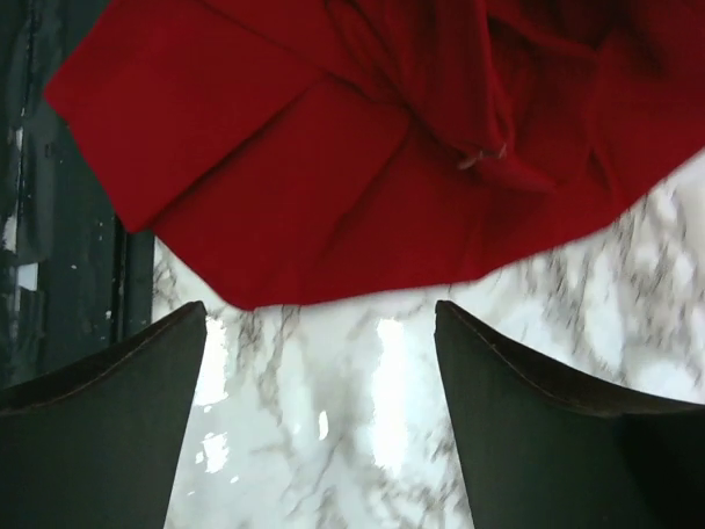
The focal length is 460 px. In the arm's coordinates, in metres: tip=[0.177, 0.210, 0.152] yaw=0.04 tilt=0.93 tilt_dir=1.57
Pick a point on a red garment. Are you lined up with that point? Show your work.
Red garment: at (289, 122)
Going straight down, the gripper lands at: (318, 299)
Gap right in the image ≈ -0.015 m
Gap up in the image ≈ 0.102 m
Image right, in the arm's axes = (cos(yaw), sin(yaw)) = (cos(0.04), sin(0.04)) = (0.999, 0.040)
Image up, in the arm's axes = (-sin(yaw), cos(yaw)) = (-0.040, 0.999)
Move = gap right × image right + gap up × image up = -0.015 × (0.999, 0.040) + 0.102 × (-0.040, 0.999) = (-0.019, 0.101) m
New position = tip + move = (0.177, 0.210) + (-0.019, 0.101) = (0.158, 0.311) m
Length of the move = √((-0.019)² + 0.101²) = 0.103 m
Lined up (within 0.02 m)? 0.103 ≥ 0.02, so no
